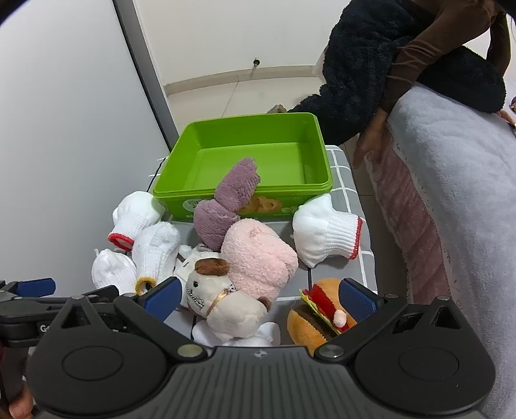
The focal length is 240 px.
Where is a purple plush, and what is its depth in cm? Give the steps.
Position in the image: (235, 190)
Endpoints: (223, 206), (255, 165)
Size in the image = √((255 - 223)² + (206 - 165)²) = 52 px
Actual size ≈ 6.6 cm
Distance from the camera = focal length × actual size / size in the image = 240 × 6.6 / 52 = 30.5 cm
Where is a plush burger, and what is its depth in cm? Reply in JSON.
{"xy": [319, 317], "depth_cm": 20.1}
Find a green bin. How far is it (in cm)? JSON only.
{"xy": [285, 144], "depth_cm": 45.8}
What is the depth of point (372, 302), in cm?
8.6
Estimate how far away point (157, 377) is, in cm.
4.1
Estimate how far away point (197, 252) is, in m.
0.307
